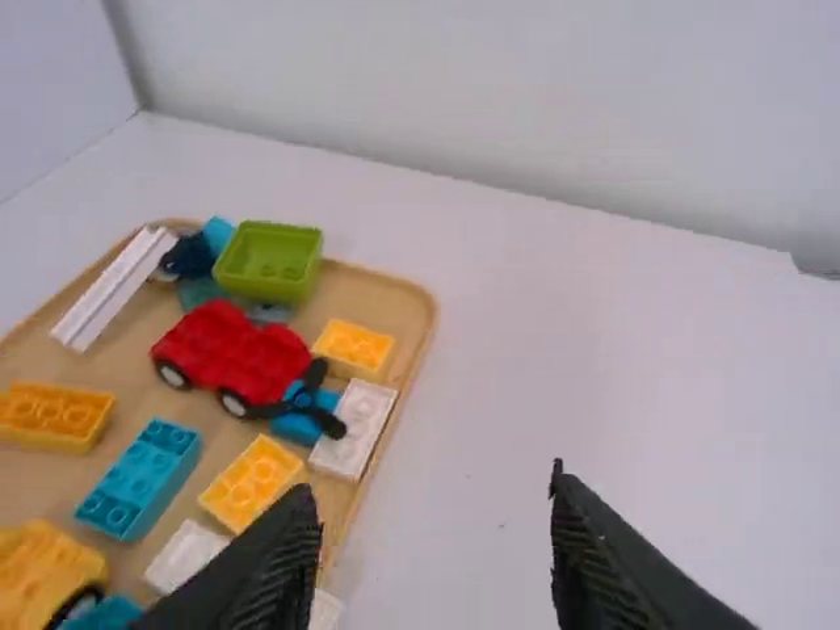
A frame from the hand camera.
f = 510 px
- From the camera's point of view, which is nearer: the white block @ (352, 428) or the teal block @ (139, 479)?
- the teal block
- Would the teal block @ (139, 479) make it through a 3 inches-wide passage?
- yes
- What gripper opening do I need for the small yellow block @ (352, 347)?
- 1.9 inches
